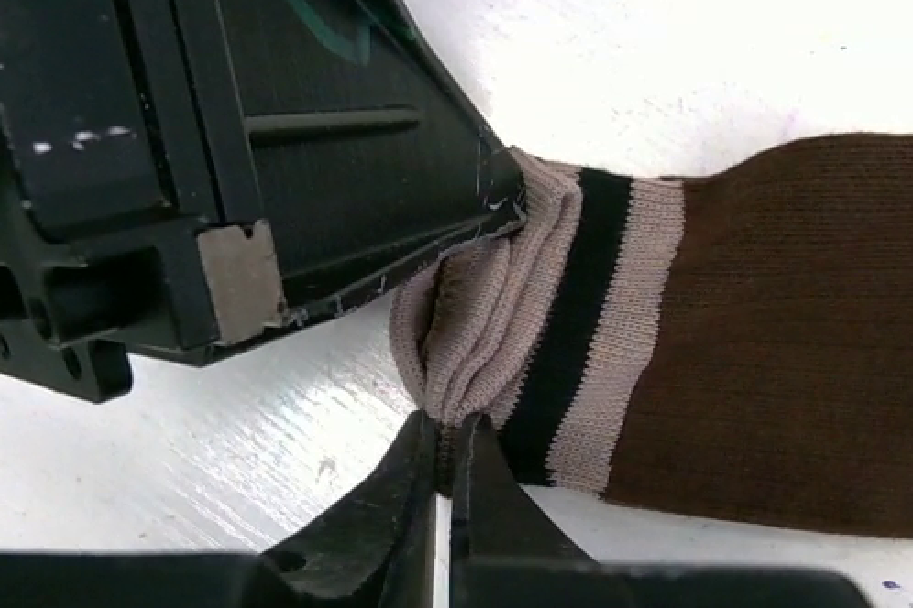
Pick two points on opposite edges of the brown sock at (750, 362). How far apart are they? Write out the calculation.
Real size: about 7.3 cm
Edge pixels: (750, 160), (750, 521)
Size in pixels = 521 - 160 = 361 px
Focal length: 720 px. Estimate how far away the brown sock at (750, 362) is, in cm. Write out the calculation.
Depth = focal length * real size / size in pixels = 720 * 7.3 / 361 = 14.6 cm
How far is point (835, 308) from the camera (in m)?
0.143
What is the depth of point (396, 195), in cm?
11.2
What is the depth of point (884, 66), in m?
0.147
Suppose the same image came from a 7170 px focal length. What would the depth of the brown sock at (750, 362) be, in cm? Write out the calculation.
Depth = focal length * real size / size in pixels = 7170 * 7.3 / 361 = 145.0 cm
